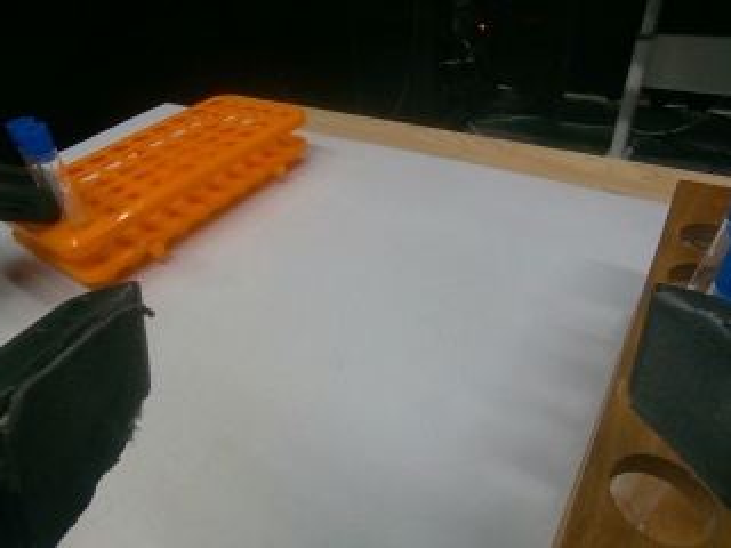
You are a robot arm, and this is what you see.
- Which object has the greater depth, point [565, 135] or the wooden rack at [629, 480]? Return JSON.
- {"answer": "point [565, 135]"}
- How much distance separates the camera from point [576, 343] in centimetres? Return JSON.
- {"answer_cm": 27.3}
- I need to know: is point [3, 501] nearer the camera than point [627, 42] is? Return JSON.
- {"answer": true}
- Find the depth of point [154, 457]. [centimetres] Return JSON.
- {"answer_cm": 23.7}
- I'd like to know which is nearer the camera: point [519, 243] or point [309, 414]. Return JSON.
- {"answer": "point [309, 414]"}
